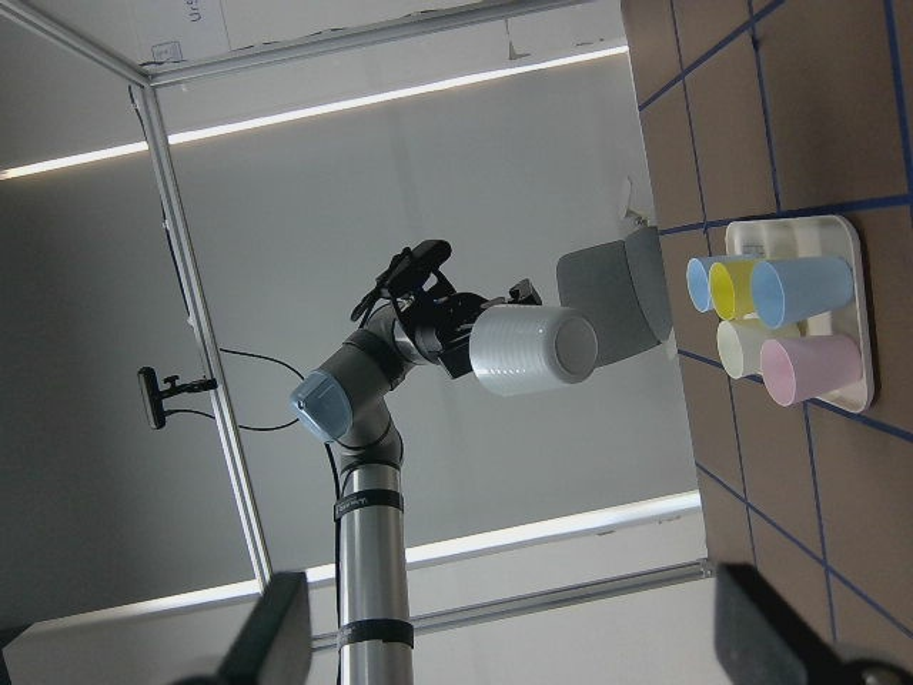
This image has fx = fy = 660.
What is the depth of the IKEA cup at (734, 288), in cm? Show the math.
Real size ≈ 6.9 cm
Endpoints: (732, 262), (738, 317)
Size in the image = √((738 - 732)² + (317 - 262)²) = 55 px
Depth = focal length × real size / size in the image = 660 × 6.9 / 55 = 82.8 cm
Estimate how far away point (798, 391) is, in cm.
70.4
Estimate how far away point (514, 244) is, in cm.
239.1
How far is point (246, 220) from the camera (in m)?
2.372
